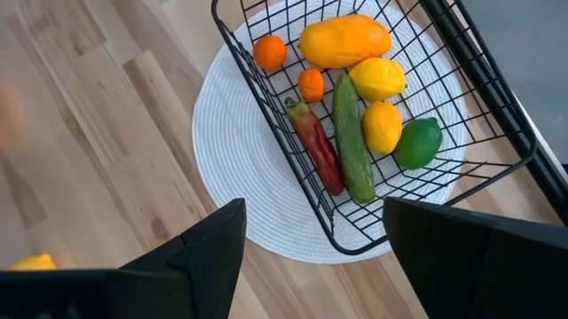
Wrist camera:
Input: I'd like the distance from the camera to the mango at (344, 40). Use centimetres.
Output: It's 34.6 centimetres away.
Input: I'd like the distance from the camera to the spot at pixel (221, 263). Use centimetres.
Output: It's 7.7 centimetres away.
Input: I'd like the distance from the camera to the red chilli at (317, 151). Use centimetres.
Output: It's 35.8 centimetres away.
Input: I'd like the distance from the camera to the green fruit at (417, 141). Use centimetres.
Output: It's 35.2 centimetres away.
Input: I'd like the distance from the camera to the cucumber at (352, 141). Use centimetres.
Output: It's 35.4 centimetres away.
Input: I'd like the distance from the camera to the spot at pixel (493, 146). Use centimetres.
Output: It's 40.4 centimetres away.
